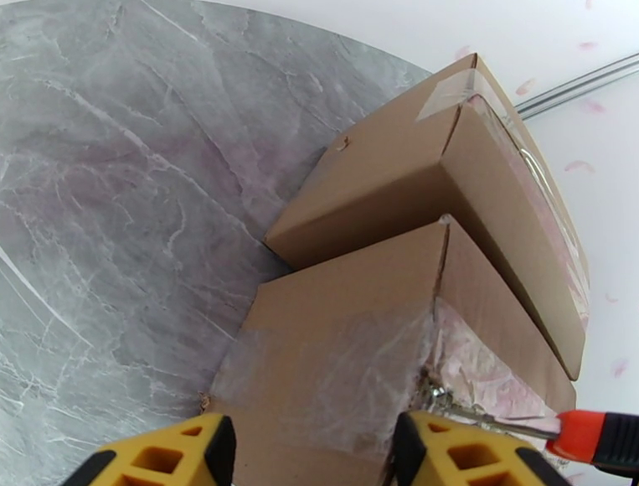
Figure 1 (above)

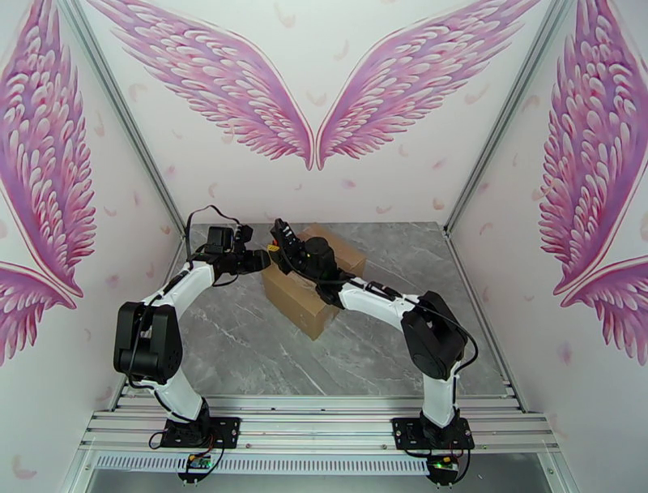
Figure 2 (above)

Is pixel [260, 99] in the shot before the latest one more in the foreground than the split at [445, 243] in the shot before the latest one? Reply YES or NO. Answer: NO.
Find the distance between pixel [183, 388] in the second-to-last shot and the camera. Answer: From where the picture was taken, pixel [183, 388] in the second-to-last shot is about 0.203 meters away.
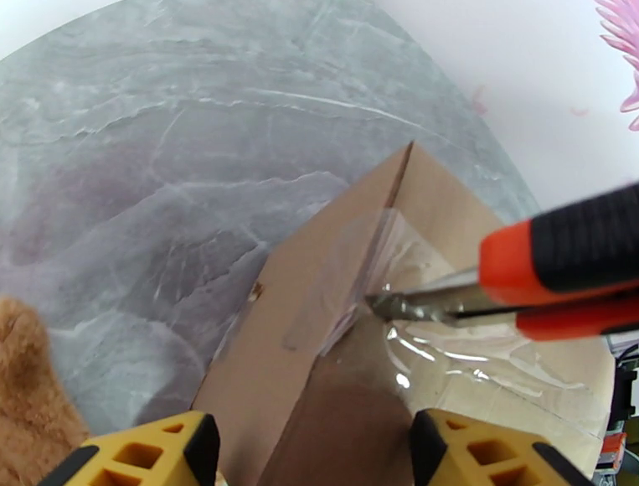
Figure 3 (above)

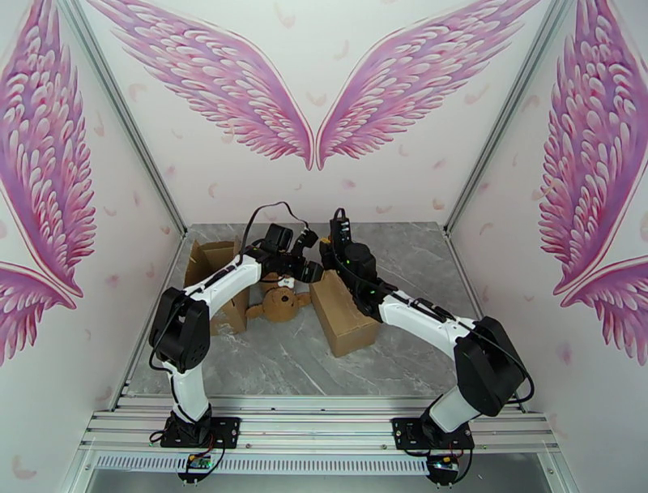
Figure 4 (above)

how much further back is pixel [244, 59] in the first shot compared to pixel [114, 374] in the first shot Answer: Behind pixel [114, 374] in the first shot, at a greater camera distance, sits pixel [244, 59] in the first shot, by 0.115 meters.
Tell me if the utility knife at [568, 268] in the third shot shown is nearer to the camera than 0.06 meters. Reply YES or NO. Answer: YES.
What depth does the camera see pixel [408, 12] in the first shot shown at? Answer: The photo places pixel [408, 12] in the first shot shown at a depth of 0.360 meters.
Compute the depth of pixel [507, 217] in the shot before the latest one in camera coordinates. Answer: Measured from the camera, pixel [507, 217] in the shot before the latest one is 0.444 meters away.
